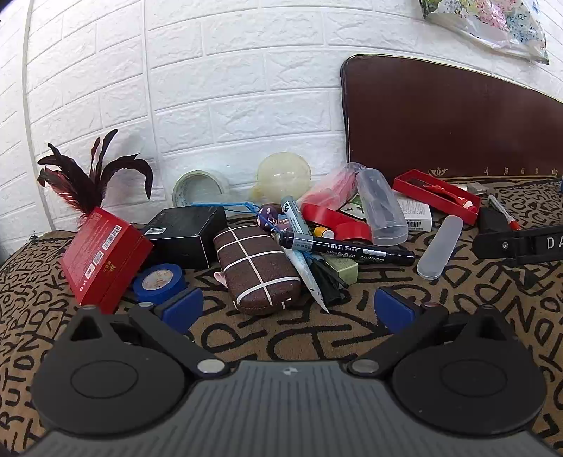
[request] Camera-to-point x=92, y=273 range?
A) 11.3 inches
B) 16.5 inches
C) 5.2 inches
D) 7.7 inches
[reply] D) 7.7 inches
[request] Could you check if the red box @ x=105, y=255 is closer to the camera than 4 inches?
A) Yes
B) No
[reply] B) No
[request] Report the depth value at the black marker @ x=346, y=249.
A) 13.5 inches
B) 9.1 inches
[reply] B) 9.1 inches
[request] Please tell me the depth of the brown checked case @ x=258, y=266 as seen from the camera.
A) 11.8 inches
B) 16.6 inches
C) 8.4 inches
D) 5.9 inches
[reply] C) 8.4 inches
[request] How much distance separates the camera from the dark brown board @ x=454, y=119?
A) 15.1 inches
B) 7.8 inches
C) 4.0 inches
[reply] A) 15.1 inches
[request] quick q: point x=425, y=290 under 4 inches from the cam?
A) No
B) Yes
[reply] A) No
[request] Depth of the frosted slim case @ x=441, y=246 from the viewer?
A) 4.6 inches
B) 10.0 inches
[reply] B) 10.0 inches
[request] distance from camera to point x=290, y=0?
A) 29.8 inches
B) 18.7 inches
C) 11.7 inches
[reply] C) 11.7 inches
